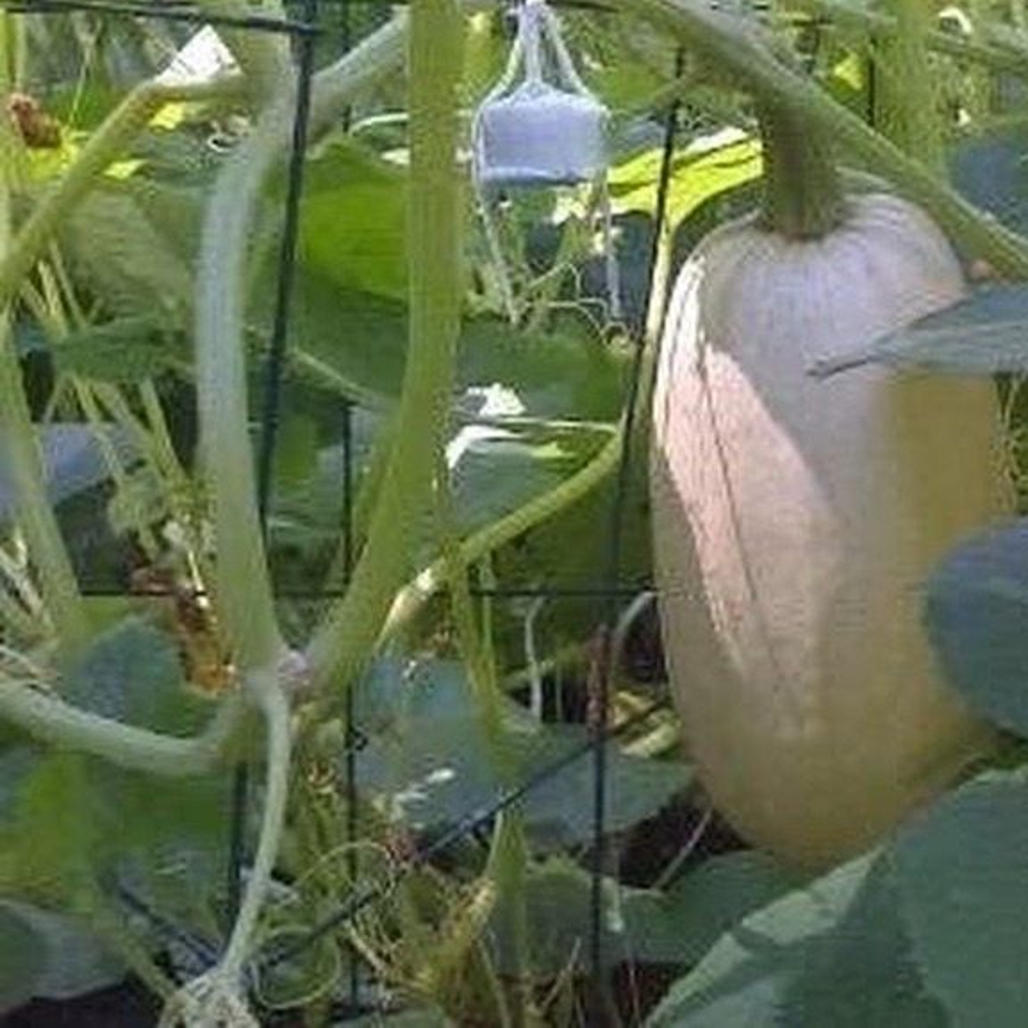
Query: What distance is there between the green leaf near (466, 768) and the hairy plant stem near (227, 348)? Round it.
Result: around 0.4 m
Query: i need the depth for the small white squash near (816, 527)
Round it.
Result: around 1.9 m
Query: Guess how far the hairy plant stem near (227, 348) is from the lens. Round it.
Result: around 1.7 m
Query: Before I pick it up, is the small white squash near (816, 527) wider than 0.071 m? True or false?
Result: true
